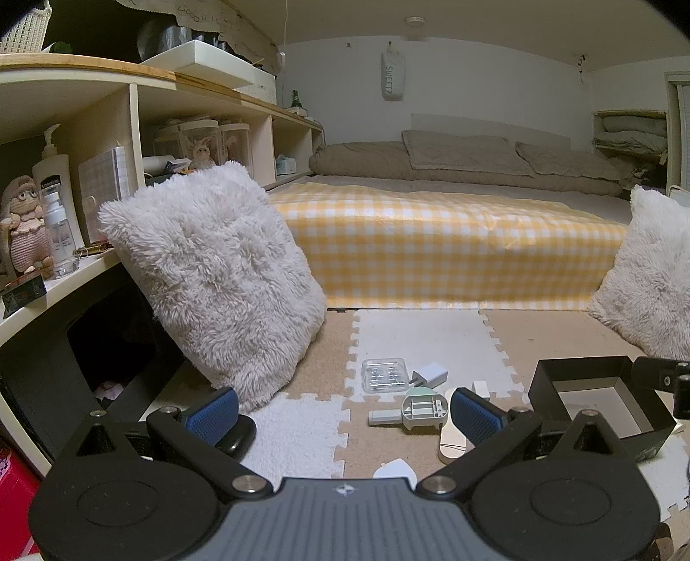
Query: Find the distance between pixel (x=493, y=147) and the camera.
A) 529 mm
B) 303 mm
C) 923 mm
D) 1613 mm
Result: D
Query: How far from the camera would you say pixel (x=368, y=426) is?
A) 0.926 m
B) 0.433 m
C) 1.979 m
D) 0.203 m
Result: B
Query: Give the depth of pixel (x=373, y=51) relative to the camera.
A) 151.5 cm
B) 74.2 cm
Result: A
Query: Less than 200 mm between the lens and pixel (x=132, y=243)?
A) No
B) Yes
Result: A
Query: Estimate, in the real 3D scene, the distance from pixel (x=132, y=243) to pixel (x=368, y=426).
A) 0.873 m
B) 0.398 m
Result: B
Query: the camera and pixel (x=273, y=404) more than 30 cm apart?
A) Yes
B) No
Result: A
